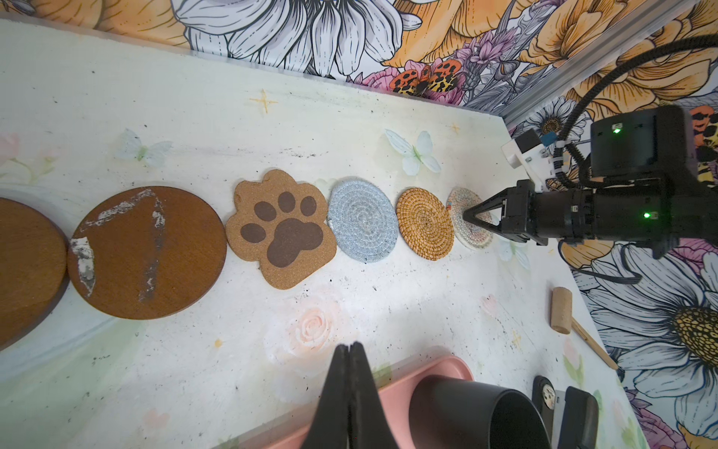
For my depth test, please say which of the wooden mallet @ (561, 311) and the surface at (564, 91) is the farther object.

The surface at (564, 91).

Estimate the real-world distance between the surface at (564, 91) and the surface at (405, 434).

70.8 cm.

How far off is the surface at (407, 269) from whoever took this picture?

34.2 cm.

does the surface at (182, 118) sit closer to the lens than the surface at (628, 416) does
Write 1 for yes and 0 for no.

1

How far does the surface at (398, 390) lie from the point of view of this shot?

27.5 cm.

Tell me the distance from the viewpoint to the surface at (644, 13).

44.5 cm.

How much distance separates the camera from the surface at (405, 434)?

26.8 cm.

